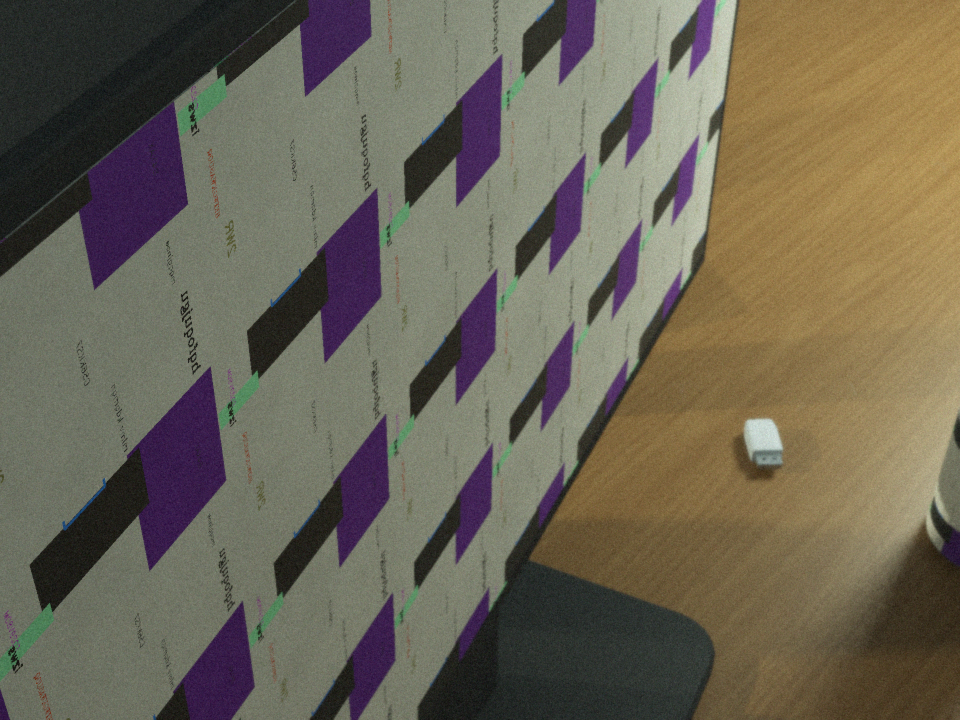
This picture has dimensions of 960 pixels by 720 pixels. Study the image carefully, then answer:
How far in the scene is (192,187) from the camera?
31.4cm

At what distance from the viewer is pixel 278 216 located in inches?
13.92

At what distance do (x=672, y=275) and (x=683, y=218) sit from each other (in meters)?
0.03

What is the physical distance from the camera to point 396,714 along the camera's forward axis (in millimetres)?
550

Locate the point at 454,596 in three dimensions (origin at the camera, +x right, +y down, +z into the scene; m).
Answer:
(-0.010, 0.091, 0.576)

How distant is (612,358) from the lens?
2.304 ft

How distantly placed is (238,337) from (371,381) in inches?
3.47

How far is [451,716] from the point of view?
2.161 feet

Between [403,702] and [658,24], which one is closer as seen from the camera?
[403,702]

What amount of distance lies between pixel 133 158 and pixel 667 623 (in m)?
0.51

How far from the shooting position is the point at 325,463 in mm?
422

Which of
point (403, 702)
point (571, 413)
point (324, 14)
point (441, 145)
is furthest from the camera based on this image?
point (571, 413)

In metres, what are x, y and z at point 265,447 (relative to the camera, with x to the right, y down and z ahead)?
(-0.055, 0.023, 0.383)

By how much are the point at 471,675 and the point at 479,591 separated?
0.08 meters

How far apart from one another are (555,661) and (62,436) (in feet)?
1.54

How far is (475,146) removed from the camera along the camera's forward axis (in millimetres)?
459

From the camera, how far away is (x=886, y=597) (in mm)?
776

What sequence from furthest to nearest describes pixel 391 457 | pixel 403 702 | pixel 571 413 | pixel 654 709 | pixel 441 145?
pixel 654 709, pixel 571 413, pixel 403 702, pixel 391 457, pixel 441 145

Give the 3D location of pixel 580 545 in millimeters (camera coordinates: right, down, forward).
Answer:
(54, 100, 801)

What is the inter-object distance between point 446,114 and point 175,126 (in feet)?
0.46

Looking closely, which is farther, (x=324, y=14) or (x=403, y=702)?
(x=403, y=702)

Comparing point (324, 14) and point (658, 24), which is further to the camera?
point (658, 24)

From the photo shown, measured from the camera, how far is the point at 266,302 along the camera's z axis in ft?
1.18
